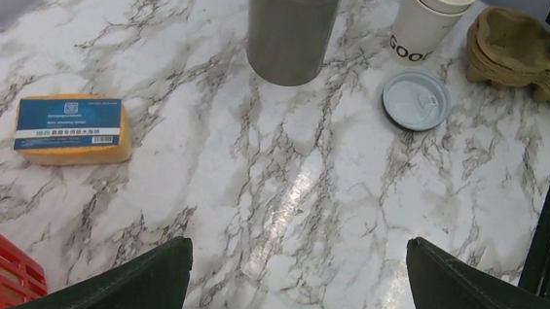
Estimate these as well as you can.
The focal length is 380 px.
Can you tell how far the lid @ (416, 100) is from the camera (meters)? A rough figure will do. Tell me briefly.

Roughly 0.53 metres.

Determine the left-right offset of the red basket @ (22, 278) from the fingertips. I need it in meters. A rough figure will do. Tell me briefly.

Probably 0.23 metres left.

Which way is the lid @ (416, 100) from the fingertips, left or right, and how far (meters)? A rough figure will do. Tell me briefly.

Probably 0.15 metres right.

Advance the TCP 0.03 metres along its approach direction: would it remain short of the red basket? (Y/N)

Y.

